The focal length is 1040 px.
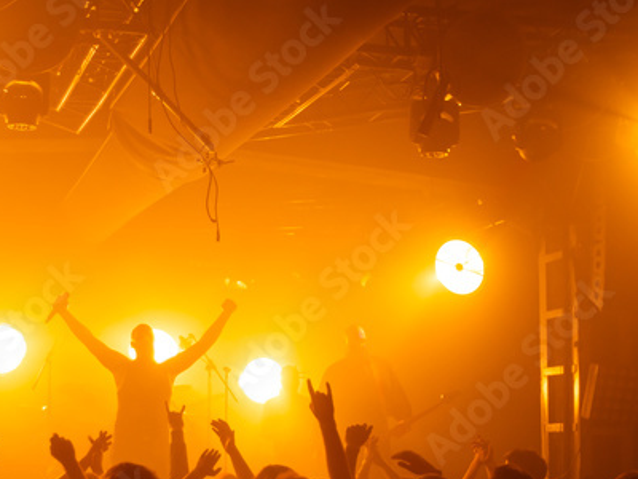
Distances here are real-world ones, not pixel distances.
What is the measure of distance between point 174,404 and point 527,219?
555 cm

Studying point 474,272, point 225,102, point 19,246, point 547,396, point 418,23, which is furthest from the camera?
point 19,246

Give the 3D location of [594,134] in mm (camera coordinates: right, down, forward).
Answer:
(2301, -863, 9624)

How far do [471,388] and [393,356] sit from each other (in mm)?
1436

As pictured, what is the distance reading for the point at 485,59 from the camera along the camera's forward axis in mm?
7537

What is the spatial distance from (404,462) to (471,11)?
3.90 meters

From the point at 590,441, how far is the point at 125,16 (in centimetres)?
525

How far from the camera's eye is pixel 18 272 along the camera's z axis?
1390cm

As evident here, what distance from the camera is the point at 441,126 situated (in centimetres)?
751

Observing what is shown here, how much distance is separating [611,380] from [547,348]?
708 mm

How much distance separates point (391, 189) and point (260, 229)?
7.47 ft

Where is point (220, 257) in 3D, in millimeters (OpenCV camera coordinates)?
(-1386, 255, 14790)

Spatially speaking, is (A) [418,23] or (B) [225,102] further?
(A) [418,23]

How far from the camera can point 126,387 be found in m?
8.25

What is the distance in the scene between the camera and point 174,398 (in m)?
14.6

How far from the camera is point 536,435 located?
484 inches

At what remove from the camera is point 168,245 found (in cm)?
1449

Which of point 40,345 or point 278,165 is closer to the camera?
point 278,165

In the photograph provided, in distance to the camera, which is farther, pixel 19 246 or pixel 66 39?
pixel 19 246

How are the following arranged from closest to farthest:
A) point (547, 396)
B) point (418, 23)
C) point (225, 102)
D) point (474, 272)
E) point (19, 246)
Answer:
point (225, 102) < point (418, 23) < point (547, 396) < point (474, 272) < point (19, 246)

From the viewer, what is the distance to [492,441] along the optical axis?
12.4 metres

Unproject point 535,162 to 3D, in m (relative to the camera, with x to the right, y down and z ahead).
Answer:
(1.70, -0.60, 8.96)

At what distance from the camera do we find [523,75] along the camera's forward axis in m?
9.06
